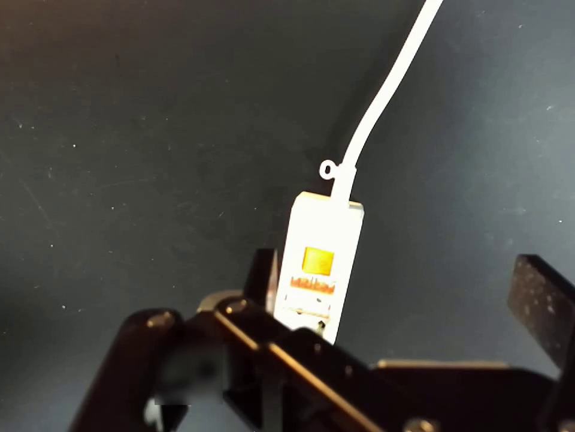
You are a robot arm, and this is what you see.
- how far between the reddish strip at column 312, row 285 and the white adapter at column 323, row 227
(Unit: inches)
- about 1.7 in
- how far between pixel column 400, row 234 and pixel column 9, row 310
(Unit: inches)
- about 14.4 in
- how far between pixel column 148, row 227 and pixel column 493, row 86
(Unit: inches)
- about 11.1 in
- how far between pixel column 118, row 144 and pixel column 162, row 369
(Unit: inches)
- about 11.4 in
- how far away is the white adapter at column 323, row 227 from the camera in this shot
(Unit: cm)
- about 31.2 cm
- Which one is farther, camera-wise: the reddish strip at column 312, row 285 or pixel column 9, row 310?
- pixel column 9, row 310
